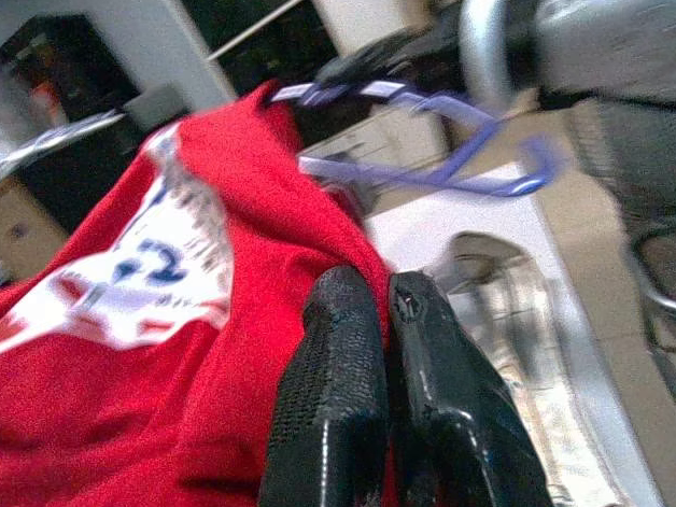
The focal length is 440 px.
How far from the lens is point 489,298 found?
1.219ft

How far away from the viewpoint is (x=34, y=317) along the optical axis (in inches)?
8.84

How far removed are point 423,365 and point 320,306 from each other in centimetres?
2.1

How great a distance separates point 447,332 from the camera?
7.0cm

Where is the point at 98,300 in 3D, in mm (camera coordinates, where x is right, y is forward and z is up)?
(-131, 238, -26)

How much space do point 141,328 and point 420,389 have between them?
0.672ft

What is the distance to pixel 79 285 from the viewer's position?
0.244 m

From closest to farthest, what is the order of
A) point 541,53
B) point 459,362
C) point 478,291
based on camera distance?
point 459,362 → point 541,53 → point 478,291

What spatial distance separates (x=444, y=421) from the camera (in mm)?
57

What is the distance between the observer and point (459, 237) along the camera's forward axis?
395mm

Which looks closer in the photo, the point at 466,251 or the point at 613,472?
the point at 613,472

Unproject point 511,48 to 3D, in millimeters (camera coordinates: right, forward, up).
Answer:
(89, 221, 105)

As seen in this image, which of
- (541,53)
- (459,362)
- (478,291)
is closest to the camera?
(459,362)

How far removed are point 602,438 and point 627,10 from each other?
22.1 cm

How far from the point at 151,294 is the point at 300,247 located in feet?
0.536

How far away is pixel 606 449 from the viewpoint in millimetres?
238

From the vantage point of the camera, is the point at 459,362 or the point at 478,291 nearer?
the point at 459,362

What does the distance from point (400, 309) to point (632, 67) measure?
0.207 m

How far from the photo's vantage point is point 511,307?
1.170ft

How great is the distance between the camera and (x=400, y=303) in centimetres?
8.1

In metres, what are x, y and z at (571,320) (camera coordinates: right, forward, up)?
(0.180, 0.334, -0.052)
